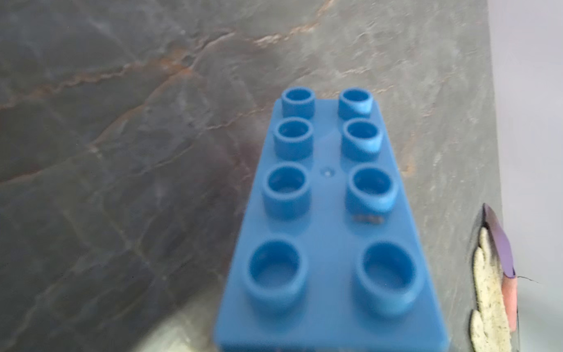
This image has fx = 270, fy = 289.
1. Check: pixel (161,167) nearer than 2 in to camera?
Nope
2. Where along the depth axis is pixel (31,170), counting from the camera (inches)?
3.2 in
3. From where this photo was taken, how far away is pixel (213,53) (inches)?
4.3 in
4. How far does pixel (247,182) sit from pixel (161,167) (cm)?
3.4 cm
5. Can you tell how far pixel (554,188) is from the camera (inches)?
16.4 in
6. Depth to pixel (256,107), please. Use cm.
12.1 cm
